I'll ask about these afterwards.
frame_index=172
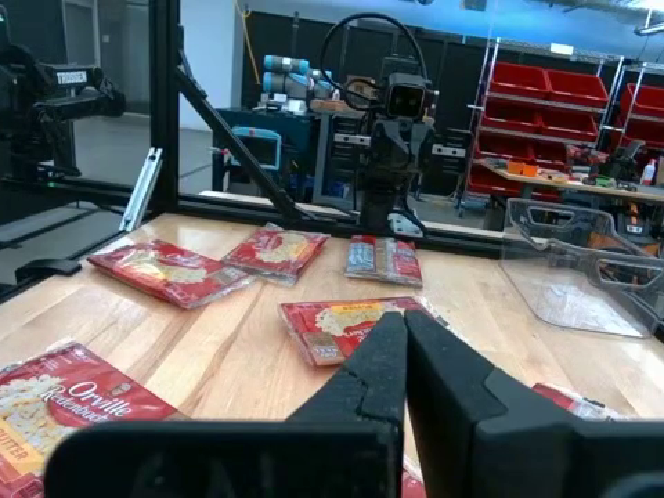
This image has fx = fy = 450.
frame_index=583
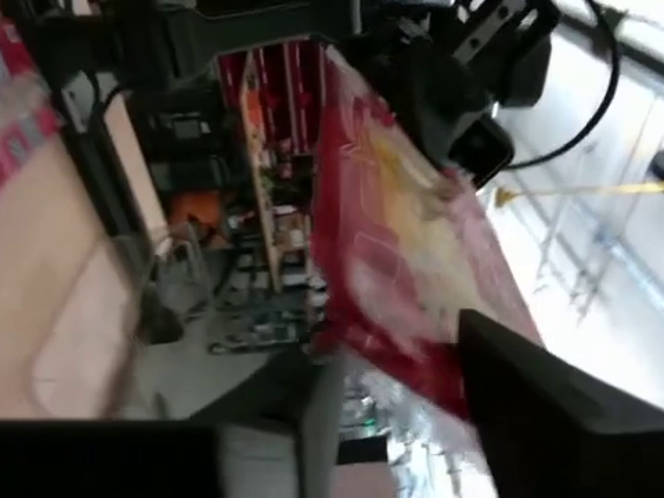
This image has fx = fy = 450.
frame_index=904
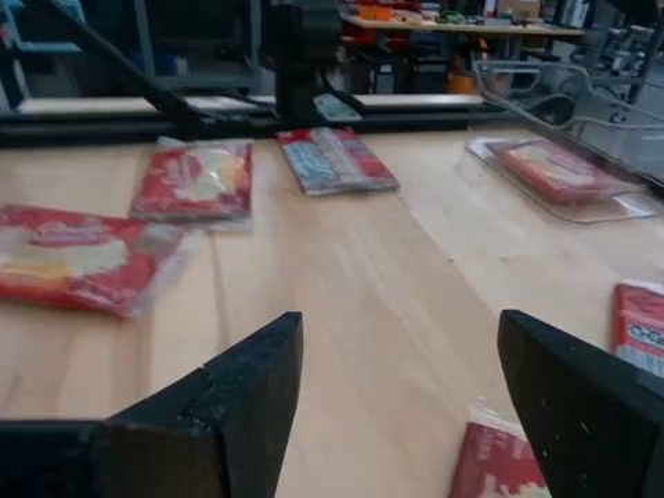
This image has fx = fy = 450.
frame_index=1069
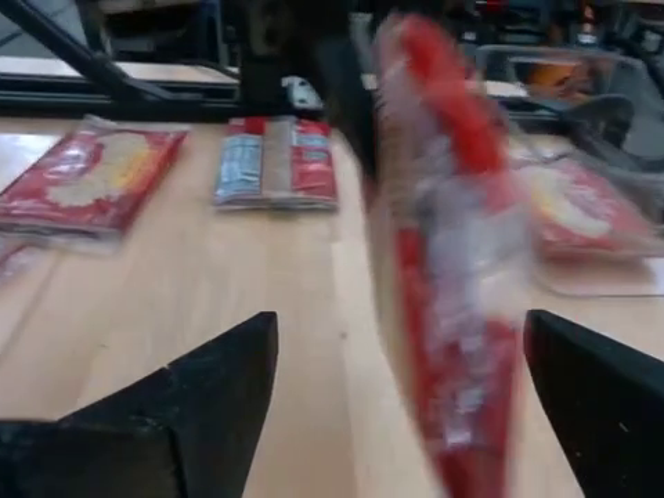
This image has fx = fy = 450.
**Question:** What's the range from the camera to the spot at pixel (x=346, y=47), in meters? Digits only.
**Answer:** 0.15

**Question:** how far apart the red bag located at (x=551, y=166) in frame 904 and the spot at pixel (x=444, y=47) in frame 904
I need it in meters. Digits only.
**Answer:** 2.83

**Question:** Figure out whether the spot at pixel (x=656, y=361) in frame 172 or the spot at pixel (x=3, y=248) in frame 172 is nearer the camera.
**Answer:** spot at pixel (x=656, y=361) in frame 172

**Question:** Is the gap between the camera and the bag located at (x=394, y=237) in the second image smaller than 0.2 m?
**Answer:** Yes.

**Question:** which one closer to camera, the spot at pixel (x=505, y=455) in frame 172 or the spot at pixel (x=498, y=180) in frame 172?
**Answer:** spot at pixel (x=505, y=455) in frame 172

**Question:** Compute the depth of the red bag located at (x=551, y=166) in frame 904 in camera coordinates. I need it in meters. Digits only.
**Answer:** 0.49

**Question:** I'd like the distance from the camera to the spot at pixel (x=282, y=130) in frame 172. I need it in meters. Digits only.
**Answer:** 2.67

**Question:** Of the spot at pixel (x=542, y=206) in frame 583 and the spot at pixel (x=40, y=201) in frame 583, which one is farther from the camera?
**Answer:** spot at pixel (x=542, y=206) in frame 583

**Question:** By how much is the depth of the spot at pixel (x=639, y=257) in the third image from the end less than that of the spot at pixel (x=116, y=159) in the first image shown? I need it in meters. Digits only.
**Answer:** 1.05

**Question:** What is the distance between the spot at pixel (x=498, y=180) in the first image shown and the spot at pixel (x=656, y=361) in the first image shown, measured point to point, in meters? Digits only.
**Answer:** 3.11

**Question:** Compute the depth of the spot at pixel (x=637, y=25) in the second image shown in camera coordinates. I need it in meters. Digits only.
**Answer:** 2.68

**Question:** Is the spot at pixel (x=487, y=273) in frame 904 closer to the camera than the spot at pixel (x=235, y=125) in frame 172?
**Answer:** Yes.

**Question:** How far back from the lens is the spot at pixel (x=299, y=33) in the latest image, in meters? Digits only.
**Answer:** 0.15

